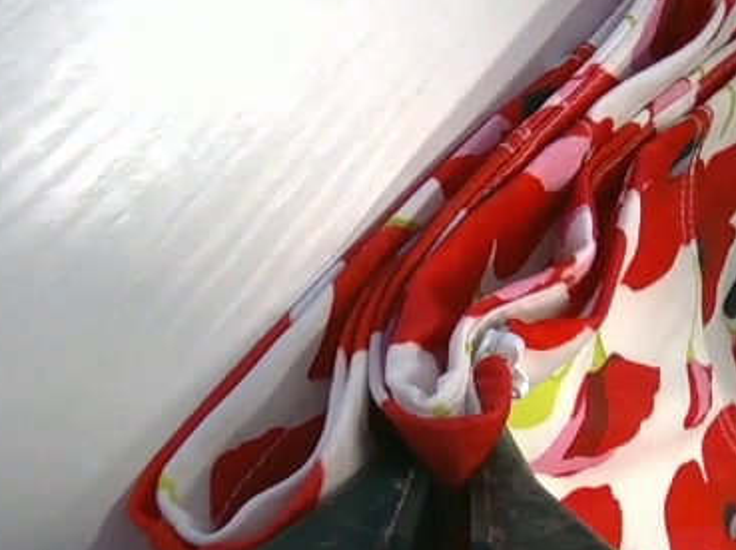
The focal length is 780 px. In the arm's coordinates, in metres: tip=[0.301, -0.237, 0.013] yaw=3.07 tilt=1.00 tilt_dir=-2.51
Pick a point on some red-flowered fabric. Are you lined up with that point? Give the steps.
Red-flowered fabric: at (535, 295)
Where the gripper would land if lowered vertically: (441, 426)
Gap right in the image ≈ 0.016 m
Gap up in the image ≈ 0.024 m
Image right, in the arm's axes = (cos(yaw), sin(yaw)) = (cos(3.07), sin(3.07)) = (-0.997, 0.072)
Image up, in the arm's axes = (-sin(yaw), cos(yaw)) = (-0.072, -0.997)
Move = gap right × image right + gap up × image up = 0.016 × (-0.997, 0.072) + 0.024 × (-0.072, -0.997) = (-0.018, -0.023) m
New position = tip + move = (0.301, -0.237) + (-0.018, -0.023) = (0.283, -0.260) m
Distance to move = √((-0.018)² + (-0.023)²) = 0.029 m
Lined up (within 0.02 m)? 0.029 ≥ 0.02, so no
